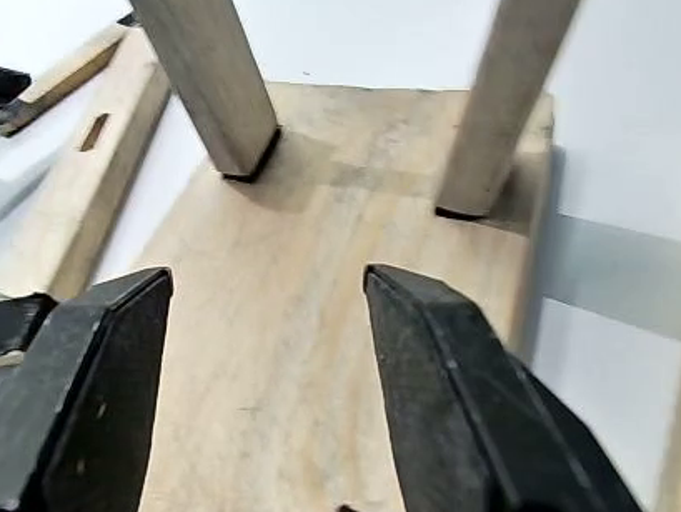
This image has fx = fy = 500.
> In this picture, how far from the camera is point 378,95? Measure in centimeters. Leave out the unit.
22.6
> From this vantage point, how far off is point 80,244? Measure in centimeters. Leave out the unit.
21.6
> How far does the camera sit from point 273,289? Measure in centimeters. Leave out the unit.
17.5
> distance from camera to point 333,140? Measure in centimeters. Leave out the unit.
21.4
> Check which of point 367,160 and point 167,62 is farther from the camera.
point 367,160
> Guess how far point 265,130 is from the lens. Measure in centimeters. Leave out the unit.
21.0
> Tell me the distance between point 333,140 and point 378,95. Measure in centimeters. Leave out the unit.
3.1
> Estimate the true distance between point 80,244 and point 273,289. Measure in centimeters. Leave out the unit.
10.4
